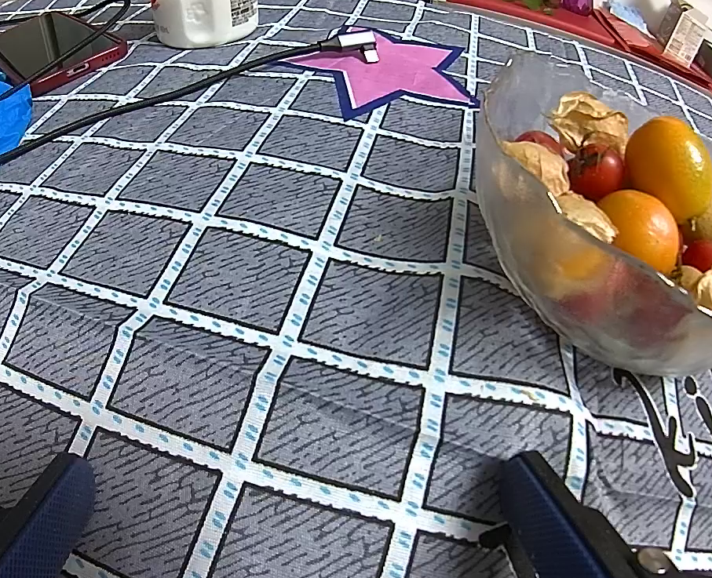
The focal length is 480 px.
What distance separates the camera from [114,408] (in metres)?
0.115

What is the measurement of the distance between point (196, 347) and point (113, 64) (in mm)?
227

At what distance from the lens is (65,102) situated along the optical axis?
0.220 metres

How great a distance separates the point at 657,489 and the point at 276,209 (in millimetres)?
159

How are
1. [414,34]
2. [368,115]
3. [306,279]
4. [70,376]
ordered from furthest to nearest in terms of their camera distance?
[414,34] > [368,115] > [306,279] > [70,376]

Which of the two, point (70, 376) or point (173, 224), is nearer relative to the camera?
point (70, 376)

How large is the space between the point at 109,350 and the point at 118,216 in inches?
2.36

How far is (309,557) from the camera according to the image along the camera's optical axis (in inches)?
3.85

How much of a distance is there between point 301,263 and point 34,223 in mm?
109

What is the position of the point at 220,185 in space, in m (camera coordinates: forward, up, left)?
(0.176, 0.040, 0.051)

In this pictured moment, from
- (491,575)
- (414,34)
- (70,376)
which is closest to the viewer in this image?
(491,575)

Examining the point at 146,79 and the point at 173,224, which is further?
the point at 146,79

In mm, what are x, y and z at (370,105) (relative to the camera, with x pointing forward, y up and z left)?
(225, 90, -8)

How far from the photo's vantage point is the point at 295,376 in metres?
0.128

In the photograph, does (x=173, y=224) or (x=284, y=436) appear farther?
(x=173, y=224)

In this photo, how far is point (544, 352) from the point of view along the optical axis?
141 mm

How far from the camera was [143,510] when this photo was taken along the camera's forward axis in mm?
99

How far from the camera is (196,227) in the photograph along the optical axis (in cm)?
16.0

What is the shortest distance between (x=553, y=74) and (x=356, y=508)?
0.557ft

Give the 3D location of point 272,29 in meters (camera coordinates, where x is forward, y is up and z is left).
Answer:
(0.289, 0.177, 0.052)

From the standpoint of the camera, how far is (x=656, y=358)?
0.109 meters

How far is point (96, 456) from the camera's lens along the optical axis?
10.5 cm

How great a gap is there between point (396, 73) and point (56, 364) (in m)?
0.225
